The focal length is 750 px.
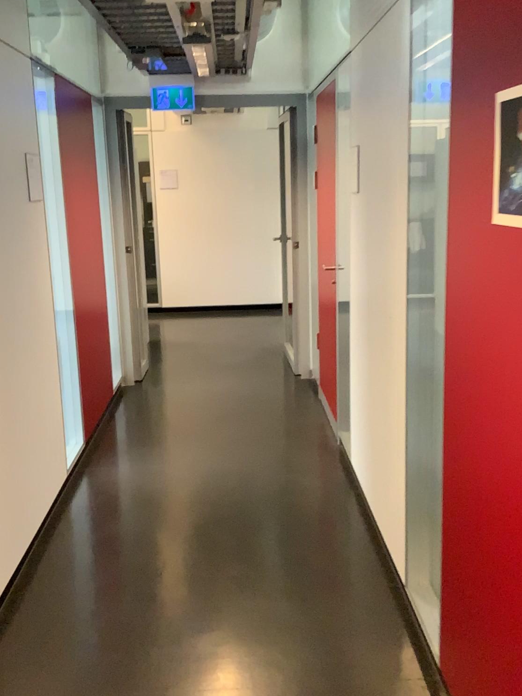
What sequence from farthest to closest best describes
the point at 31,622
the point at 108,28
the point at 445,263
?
the point at 108,28, the point at 31,622, the point at 445,263

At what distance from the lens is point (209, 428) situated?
4.81 meters

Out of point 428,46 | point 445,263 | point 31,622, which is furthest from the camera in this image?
point 31,622

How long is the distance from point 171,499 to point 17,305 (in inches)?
50.5

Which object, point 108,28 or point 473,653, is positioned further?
point 108,28

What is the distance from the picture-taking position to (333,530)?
135 inches

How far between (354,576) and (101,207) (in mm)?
2921

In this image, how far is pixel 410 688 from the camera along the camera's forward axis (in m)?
2.36

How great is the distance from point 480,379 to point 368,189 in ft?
4.47

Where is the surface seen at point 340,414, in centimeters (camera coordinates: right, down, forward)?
(46, 39, 437)

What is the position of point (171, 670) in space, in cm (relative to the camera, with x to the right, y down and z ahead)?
(-29, 105, 248)

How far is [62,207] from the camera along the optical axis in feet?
13.1

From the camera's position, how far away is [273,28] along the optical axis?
4.51 m

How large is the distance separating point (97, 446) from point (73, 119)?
191 cm

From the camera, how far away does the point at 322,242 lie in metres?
4.55

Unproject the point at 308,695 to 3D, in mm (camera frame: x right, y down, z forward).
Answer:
(147, 1070, 2338)

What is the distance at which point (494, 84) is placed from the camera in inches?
62.9

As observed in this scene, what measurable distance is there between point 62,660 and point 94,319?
2.44 m

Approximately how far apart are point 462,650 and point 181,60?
376cm

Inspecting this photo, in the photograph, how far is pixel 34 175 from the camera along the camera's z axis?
11.1ft

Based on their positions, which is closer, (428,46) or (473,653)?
(473,653)

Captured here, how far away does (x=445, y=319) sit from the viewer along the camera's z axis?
6.57ft
